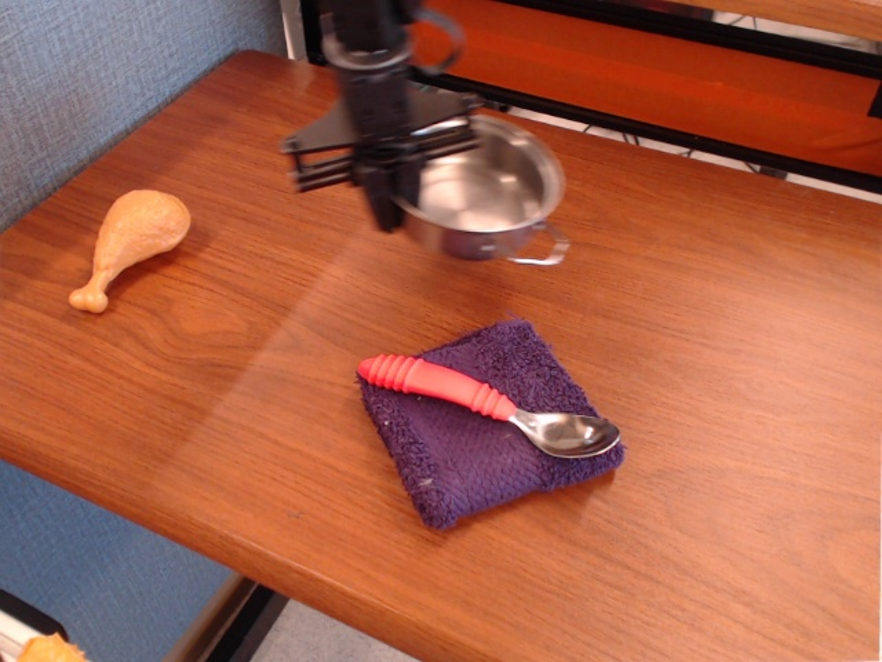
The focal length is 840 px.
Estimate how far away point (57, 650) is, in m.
0.245
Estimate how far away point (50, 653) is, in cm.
24.4
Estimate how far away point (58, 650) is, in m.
0.245
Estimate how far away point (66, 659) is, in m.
0.243
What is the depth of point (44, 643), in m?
0.246
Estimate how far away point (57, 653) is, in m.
0.244
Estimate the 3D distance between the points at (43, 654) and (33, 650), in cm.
0.3
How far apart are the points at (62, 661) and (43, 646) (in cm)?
0.8
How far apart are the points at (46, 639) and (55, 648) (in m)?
0.005
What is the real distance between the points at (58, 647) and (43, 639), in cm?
0.6
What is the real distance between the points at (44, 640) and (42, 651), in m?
0.003
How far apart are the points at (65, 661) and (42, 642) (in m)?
0.010
